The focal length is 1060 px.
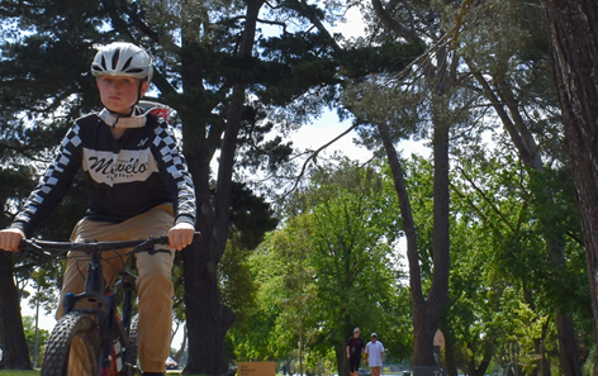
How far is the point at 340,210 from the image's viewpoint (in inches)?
2284

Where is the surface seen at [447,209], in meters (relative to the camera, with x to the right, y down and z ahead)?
(4.83, 0.70, 34.23)

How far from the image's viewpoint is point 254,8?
27675mm

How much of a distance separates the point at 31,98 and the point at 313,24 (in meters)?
7.11

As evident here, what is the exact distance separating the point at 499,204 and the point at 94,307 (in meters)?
40.5

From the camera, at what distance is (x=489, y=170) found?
1487 inches

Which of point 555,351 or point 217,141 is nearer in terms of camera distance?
point 217,141

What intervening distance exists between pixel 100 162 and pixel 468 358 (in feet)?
200

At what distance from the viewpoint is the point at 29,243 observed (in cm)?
447

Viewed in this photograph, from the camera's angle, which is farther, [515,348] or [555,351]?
[555,351]

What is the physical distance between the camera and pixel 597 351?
380 inches

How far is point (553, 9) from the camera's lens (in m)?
9.34

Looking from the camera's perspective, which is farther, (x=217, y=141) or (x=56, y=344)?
(x=217, y=141)

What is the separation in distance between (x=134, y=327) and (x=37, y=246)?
72 cm

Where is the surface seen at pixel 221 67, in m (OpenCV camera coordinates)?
(-1.82, -2.82, 25.47)

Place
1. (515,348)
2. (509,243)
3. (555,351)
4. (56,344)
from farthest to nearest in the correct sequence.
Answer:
1. (555,351)
2. (515,348)
3. (509,243)
4. (56,344)

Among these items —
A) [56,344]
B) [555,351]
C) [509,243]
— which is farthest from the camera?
[555,351]

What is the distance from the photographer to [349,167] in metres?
27.7

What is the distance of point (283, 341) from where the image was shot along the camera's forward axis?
215 ft

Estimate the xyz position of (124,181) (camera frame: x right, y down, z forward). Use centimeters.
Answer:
(-80, -3, 499)

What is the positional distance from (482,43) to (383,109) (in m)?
1.91

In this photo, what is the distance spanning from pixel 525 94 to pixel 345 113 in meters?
4.38

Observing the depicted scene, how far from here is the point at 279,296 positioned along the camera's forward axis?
58.4m
